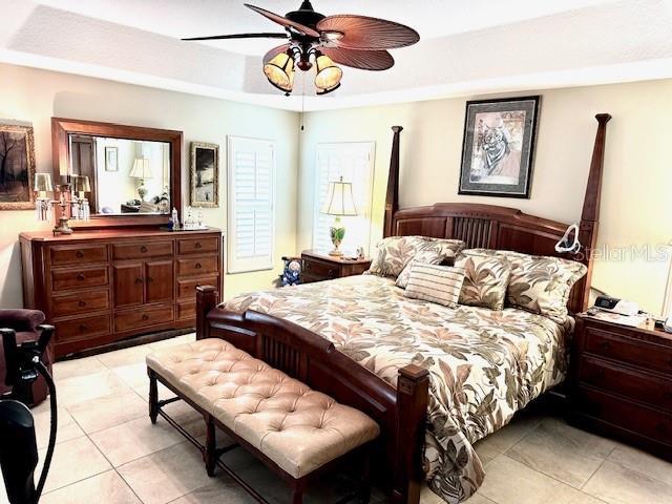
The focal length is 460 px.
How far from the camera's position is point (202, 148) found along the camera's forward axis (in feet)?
16.1

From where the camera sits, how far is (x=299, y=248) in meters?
5.99

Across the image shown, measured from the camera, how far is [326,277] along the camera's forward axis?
4781 mm

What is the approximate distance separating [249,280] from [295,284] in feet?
2.23

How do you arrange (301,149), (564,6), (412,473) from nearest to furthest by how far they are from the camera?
(412,473), (564,6), (301,149)

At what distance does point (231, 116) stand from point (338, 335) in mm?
3425

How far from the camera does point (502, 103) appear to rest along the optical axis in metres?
3.93

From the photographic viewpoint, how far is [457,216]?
4199 mm

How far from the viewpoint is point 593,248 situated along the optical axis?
3463mm

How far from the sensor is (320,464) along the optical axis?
192cm

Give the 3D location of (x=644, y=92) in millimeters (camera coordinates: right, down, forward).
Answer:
(2163, -1116, 3244)

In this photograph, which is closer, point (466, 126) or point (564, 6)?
point (564, 6)

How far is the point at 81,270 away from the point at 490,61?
3653 millimetres

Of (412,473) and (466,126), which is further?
(466,126)

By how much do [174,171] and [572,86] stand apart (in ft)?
12.1

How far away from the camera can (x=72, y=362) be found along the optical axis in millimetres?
3848

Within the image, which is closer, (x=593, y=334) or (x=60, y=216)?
(x=593, y=334)

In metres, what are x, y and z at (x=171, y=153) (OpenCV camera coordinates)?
(-1.66, -0.99, 4.68)

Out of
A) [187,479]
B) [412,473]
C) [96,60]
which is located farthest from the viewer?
[96,60]

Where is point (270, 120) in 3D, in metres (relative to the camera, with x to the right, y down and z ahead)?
(-0.78, -1.56, 5.48)

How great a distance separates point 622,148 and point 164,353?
3.46 m

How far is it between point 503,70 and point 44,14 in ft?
11.0

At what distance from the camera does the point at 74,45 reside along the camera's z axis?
3523mm
